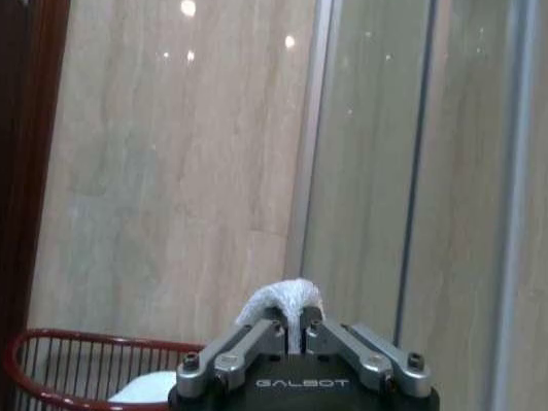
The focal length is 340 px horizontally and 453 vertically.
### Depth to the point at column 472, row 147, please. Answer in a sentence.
The depth of the point at column 472, row 147 is 328 millimeters.

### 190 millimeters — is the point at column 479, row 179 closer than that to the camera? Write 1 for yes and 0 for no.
0

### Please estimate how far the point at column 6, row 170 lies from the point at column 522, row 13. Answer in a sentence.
In the real scene, the point at column 6, row 170 and the point at column 522, row 13 are separated by 913 millimeters, point to point.

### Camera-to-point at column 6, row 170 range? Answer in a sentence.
The depth at the point at column 6, row 170 is 716 millimeters.

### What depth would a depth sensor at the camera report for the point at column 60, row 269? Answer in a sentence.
Seen from the camera, the point at column 60, row 269 lies at a depth of 652 millimeters.

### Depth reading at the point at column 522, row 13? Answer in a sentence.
Along the camera's viewing axis, the point at column 522, row 13 is 309 millimeters out.

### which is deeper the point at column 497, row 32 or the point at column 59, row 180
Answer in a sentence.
Seen from the camera, of the point at column 497, row 32 and the point at column 59, row 180 the further one is the point at column 59, row 180.

